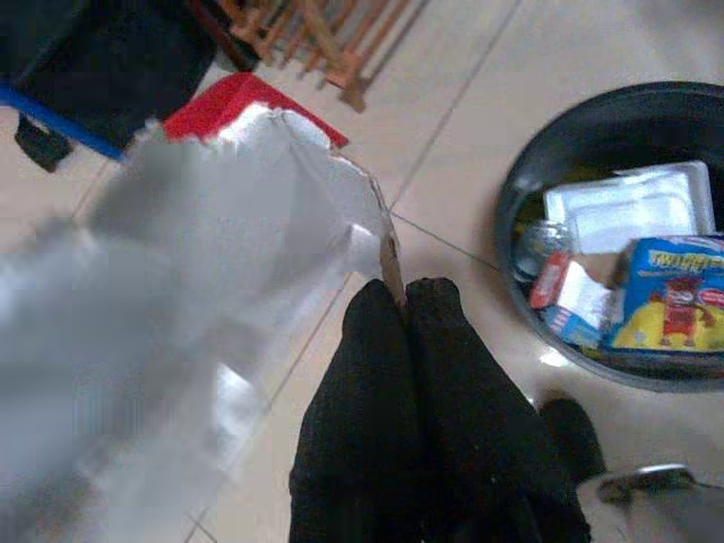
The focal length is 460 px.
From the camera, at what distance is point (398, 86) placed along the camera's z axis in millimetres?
703

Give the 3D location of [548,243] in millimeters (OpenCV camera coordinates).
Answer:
(204, -32, 515)

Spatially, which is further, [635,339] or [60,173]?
[60,173]

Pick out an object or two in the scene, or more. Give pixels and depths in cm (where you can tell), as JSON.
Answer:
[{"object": "bin", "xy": [532, 170], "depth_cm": 48.0}, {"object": "crumpled silvery wrapper", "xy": [216, 273]}]

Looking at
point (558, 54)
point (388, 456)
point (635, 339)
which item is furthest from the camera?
point (558, 54)

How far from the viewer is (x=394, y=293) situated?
102mm

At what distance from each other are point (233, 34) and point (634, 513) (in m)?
0.79

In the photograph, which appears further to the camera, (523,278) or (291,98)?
(291,98)

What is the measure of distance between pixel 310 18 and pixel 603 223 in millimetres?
435

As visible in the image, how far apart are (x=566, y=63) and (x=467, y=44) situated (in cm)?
14.4

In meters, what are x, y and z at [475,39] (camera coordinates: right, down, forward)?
(0.162, -0.347, 0.679)

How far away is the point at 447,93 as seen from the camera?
68.0cm

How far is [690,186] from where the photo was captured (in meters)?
0.47

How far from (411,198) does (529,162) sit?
24.0 cm

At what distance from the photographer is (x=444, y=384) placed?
0.06 m

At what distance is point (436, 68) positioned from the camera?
68.6cm

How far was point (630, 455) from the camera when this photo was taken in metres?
0.53

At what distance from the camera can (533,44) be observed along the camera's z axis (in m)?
0.66
